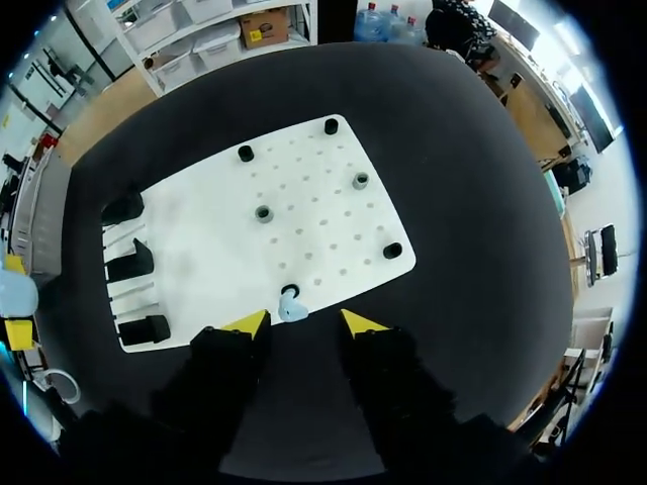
[request] Which is the closer of the two, the spot at pixel (159, 200) or the spot at pixel (313, 90)?
[reply] The spot at pixel (159, 200)
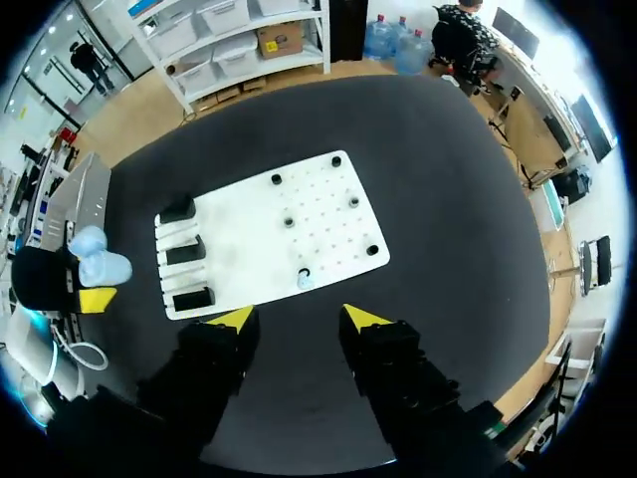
[request] Which is the closer of the two, the spot at pixel (423, 144) or the spot at pixel (383, 241)?
[reply] The spot at pixel (383, 241)
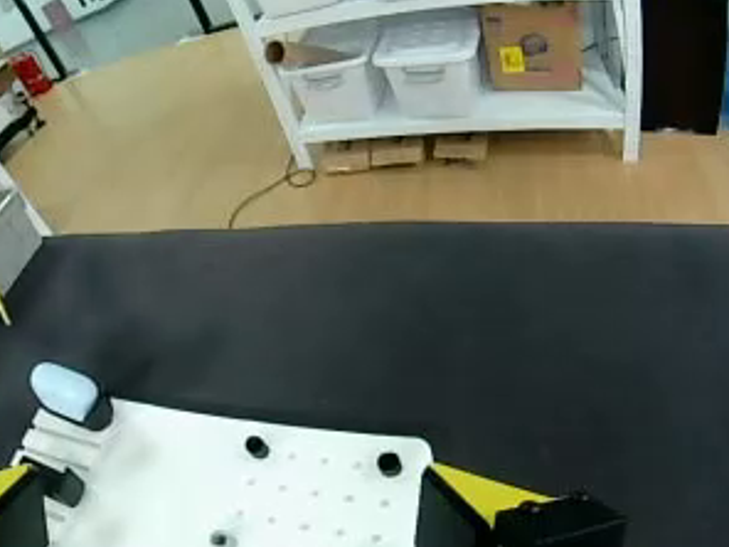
[request] Which is the closer of the two, the spot at pixel (565, 171) or the spot at pixel (181, 117)?
[reply] The spot at pixel (565, 171)
